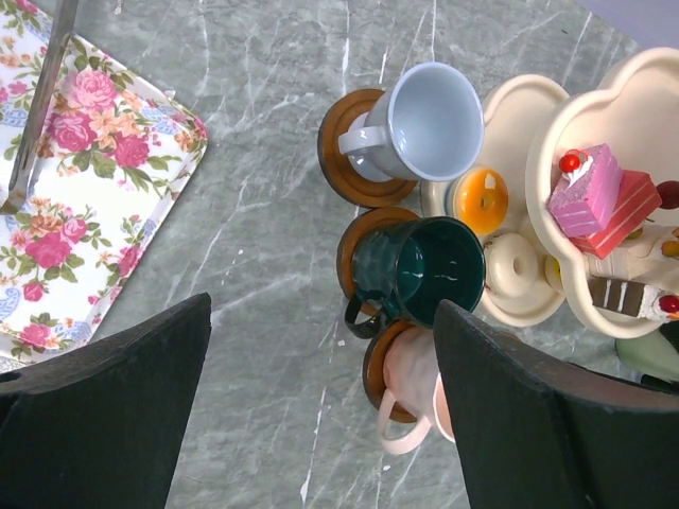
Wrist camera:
Along the image's vertical axis, the brown saucer at [357, 190] is displaced from the pale pink glossy mug in this direction: up.
Relative to the brown saucer at [357, 190], the gripper is on the left.
The gripper lines up with the pale pink glossy mug by moving to the right.
